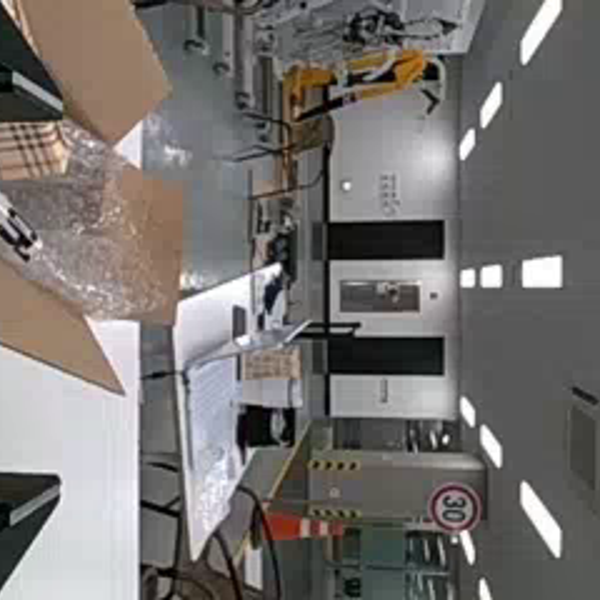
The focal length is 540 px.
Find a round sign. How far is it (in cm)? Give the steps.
Position in the image: (453, 501)
Edges: (431, 507), (481, 507)
Apparent span = 481 - 431 = 50 px
True span ~ 44.3 cm
Distance = focal length * true span / apparent span = 540 * 44.3 / 50 = 478.4 cm
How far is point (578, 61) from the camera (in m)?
4.344
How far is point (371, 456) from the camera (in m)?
8.391
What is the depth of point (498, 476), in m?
7.057
